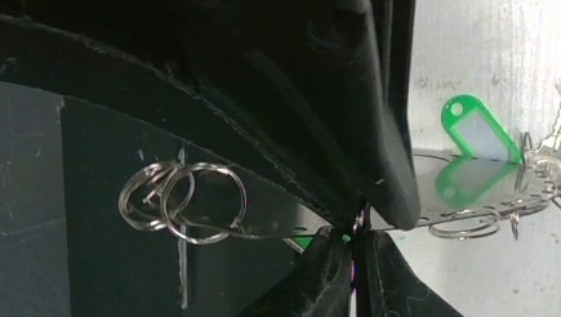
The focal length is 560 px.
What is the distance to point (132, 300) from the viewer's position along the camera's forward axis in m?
0.331

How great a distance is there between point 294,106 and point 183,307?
0.249 meters

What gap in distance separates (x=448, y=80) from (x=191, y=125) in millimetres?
197

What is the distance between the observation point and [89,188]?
0.330 meters

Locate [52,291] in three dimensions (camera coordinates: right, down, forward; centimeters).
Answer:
(-13.0, 7.8, 34.4)

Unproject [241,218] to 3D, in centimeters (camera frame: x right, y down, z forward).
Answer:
(-2.0, 3.3, 31.0)

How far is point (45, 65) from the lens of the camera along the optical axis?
0.080 meters

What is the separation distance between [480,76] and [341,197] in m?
0.170

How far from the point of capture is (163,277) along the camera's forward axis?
0.324 m

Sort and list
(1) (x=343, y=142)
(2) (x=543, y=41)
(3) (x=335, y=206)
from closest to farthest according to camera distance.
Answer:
(1) (x=343, y=142) → (3) (x=335, y=206) → (2) (x=543, y=41)

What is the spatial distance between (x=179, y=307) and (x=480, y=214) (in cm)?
17.4

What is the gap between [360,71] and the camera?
0.294ft

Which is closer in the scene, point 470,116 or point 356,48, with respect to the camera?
point 356,48

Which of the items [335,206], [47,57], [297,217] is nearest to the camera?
[47,57]

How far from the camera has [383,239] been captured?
12.7 centimetres

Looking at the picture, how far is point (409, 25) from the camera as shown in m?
0.133

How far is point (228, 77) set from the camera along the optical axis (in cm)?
9.1

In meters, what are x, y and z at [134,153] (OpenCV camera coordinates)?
(-0.077, -0.002, 0.320)

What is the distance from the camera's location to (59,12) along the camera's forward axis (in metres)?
0.070

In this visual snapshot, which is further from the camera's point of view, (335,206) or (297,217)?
(297,217)

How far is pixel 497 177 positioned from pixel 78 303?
24.7 centimetres

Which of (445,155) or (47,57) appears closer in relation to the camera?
(47,57)

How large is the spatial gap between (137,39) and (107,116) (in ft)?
0.828
